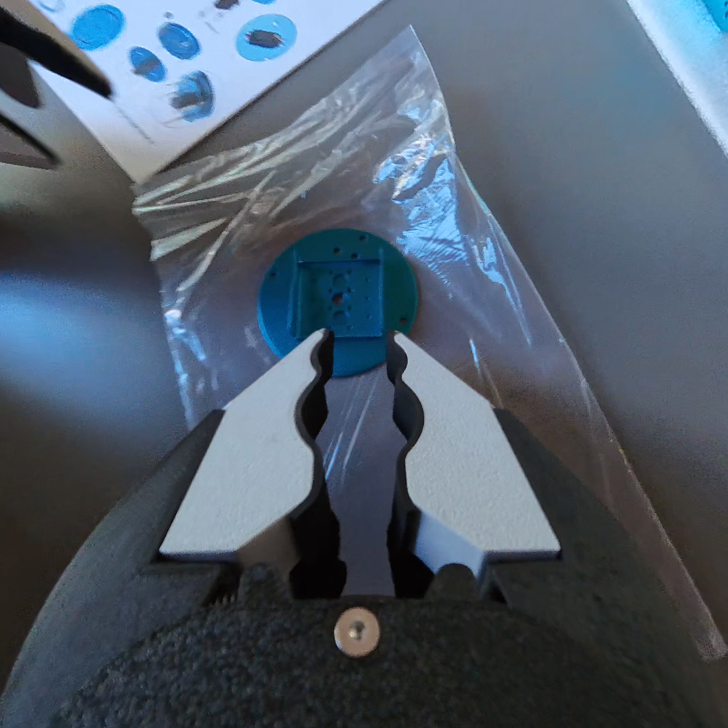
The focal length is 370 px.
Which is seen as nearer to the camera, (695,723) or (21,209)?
(695,723)

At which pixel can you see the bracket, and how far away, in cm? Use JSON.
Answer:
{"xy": [341, 300], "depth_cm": 18.8}

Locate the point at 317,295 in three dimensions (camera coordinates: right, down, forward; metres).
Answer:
(-0.023, -0.034, 0.190)

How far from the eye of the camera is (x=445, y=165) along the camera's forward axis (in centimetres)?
18.8

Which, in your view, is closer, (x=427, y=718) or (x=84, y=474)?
(x=427, y=718)

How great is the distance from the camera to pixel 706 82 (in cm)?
19.9

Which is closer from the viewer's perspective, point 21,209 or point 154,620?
point 154,620

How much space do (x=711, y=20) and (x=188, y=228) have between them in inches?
12.20

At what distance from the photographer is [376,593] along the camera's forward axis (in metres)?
0.151

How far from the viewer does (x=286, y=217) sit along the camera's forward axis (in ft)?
0.679

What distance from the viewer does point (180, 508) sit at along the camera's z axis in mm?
70

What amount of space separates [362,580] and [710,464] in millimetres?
152

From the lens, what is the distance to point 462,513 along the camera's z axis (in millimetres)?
68

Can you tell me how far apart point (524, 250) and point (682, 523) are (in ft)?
0.446

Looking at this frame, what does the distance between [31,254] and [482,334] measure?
25.4 cm

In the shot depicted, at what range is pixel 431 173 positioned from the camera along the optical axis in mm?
192

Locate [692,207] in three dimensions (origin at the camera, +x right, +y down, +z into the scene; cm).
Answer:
(16.1, -7.7, 18.5)

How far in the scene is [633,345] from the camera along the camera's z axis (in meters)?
0.170
